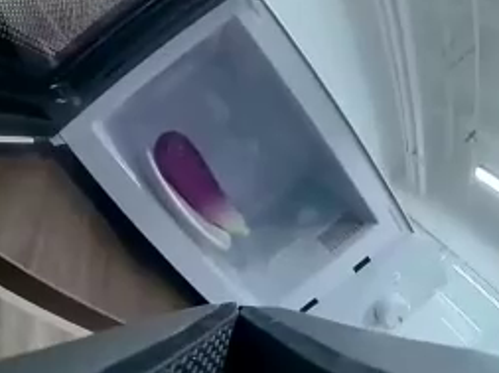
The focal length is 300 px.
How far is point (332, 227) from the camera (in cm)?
37.8
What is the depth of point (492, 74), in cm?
244.3
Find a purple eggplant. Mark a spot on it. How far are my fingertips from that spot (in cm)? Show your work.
Where the fingertips would meet: at (266, 288), depth ≈ 11.0 cm
Purple eggplant: at (176, 156), depth ≈ 31.1 cm
Ahead = object depth − fingertip depth = 31.1 − 11.0 = 20.1 cm
Right of the fingertips ≈ -8.1 cm
Down from the fingertips ≈ -4.8 cm
Distance = √(ahead² + right² + down²) = √(20.1² + (-8.1)² + (-4.8)²) = 22.2 cm
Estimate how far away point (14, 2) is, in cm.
11.8
